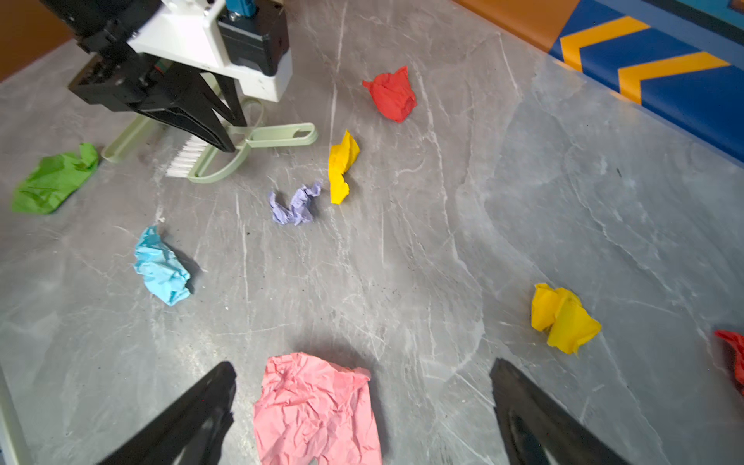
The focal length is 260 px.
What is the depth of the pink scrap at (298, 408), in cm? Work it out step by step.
Actual size ~ 9.5 cm
Edges: (254, 408), (371, 408)
Size in pixels = 371 - 254 = 117 px
Depth = focal length * actual size / size in pixels = 260 * 9.5 / 117 = 21.1 cm
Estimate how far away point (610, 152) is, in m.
0.304
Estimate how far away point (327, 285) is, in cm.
27.3
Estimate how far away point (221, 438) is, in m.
0.087
